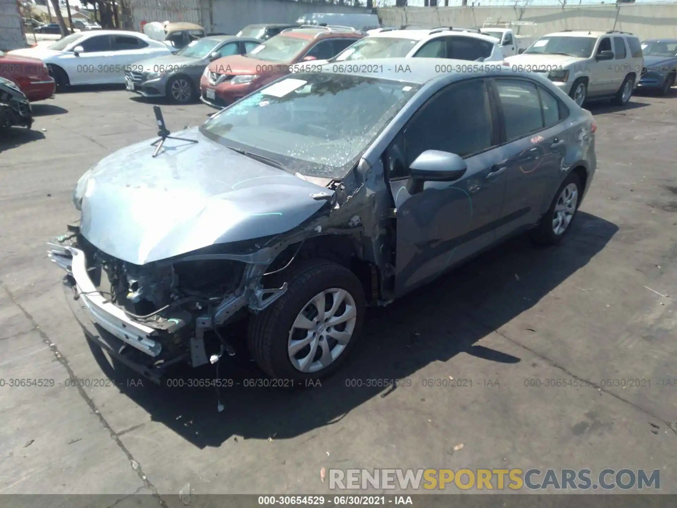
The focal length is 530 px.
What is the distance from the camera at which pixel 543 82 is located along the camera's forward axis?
191 inches

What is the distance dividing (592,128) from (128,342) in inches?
191

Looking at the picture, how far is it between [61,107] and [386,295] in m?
11.4

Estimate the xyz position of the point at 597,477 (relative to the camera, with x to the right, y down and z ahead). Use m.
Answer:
(1.37, 1.18, 2.79)

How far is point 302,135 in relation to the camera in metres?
3.71

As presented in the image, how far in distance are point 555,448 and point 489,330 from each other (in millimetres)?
1161

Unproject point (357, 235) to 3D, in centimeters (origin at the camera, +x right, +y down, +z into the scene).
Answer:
(12, -12, 330)

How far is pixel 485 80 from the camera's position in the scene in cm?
416

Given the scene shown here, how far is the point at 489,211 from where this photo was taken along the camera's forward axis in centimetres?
415

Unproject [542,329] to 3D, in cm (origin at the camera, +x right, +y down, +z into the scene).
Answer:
(157, 58, 404)

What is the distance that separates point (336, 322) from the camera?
327 cm

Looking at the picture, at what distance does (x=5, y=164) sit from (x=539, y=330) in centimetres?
754

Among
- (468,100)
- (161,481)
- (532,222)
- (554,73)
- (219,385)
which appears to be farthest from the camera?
(554,73)

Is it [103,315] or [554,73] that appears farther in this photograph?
[554,73]

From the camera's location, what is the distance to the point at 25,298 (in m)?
4.15

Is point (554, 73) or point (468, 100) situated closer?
point (468, 100)

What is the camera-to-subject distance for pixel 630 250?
214 inches

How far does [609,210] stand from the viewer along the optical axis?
6531mm

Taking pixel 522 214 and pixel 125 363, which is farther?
pixel 522 214

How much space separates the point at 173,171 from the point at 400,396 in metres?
2.02

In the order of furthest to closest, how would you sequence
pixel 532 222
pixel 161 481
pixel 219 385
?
pixel 532 222 → pixel 219 385 → pixel 161 481

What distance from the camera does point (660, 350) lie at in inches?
151

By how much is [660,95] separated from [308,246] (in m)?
18.0
